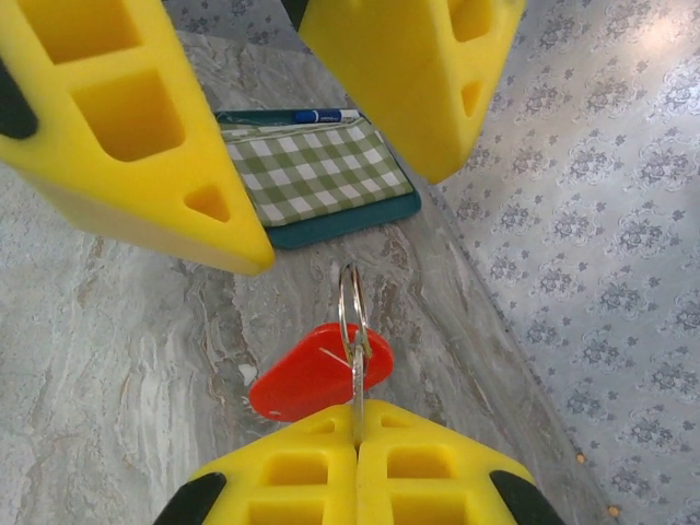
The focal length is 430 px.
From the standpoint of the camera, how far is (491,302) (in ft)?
2.286

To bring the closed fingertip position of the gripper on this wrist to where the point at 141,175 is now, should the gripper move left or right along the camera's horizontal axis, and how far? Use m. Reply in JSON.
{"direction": "left", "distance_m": 0.029}

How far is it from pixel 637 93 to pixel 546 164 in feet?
0.448

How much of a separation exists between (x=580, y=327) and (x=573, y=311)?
25 mm

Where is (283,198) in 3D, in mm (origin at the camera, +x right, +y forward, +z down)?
(-89, 561, -85)

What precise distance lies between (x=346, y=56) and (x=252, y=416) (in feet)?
1.243

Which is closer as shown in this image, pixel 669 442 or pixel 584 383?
pixel 669 442

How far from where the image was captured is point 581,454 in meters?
0.639

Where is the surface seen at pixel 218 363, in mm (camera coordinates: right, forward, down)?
(-131, 421, 99)

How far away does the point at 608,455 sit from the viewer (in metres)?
0.611

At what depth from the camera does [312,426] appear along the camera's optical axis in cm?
7.9

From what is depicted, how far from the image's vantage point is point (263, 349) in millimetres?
452

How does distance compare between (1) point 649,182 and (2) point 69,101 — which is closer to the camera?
(2) point 69,101

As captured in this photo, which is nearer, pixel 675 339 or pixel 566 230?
pixel 675 339

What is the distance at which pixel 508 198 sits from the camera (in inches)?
26.58

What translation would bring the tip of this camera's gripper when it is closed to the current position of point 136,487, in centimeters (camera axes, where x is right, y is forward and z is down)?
(-17.3, 24.5, 14.4)

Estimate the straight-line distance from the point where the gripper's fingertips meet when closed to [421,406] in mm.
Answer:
456

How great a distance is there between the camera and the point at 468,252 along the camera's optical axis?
2.435ft

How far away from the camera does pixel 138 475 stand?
13.49 inches

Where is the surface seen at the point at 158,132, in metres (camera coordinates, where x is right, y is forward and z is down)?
(-0.031, 0.067, -0.021)

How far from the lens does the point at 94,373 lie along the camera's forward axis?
1.189 feet

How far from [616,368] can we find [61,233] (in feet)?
2.275

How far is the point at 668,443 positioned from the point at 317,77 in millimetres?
774

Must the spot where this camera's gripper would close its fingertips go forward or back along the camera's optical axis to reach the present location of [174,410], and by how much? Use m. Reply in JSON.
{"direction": "forward", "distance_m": 0.286}

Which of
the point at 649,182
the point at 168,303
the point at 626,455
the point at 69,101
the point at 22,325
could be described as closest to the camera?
the point at 69,101

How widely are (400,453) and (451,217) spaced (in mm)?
715

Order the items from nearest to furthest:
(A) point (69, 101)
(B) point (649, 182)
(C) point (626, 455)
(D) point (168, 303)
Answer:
(A) point (69, 101) < (D) point (168, 303) < (B) point (649, 182) < (C) point (626, 455)
